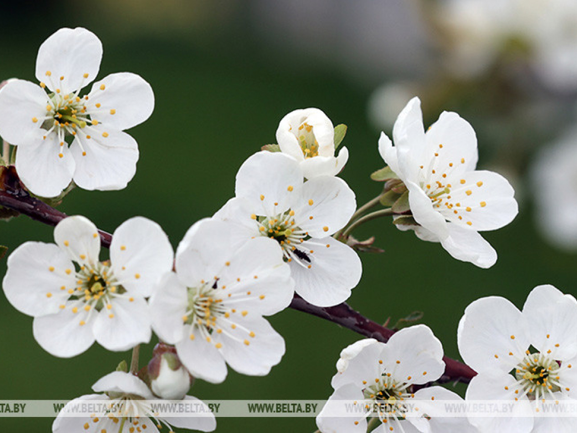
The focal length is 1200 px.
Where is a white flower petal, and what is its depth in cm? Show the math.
Location: (140, 255)
Edges: (139, 217), (143, 296)
Apparent span = √((143 − 139)² + (296 − 217)²) = 79 px
Real span ≈ 1.4 cm
Distance from the camera = focal length × real span ÷ apparent span = 1200 × 1.4 ÷ 79 = 21.3 cm
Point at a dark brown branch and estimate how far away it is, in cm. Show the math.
Location: (376, 333)
Edges: (294, 296), (472, 376)
Apparent span = √((472 − 294)² + (376 − 296)²) = 195 px
Real span ≈ 3.8 cm
Distance from the camera = focal length × real span ÷ apparent span = 1200 × 3.8 ÷ 195 = 23.4 cm
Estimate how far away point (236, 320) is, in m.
0.221
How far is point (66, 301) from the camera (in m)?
0.218
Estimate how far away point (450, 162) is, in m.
0.251
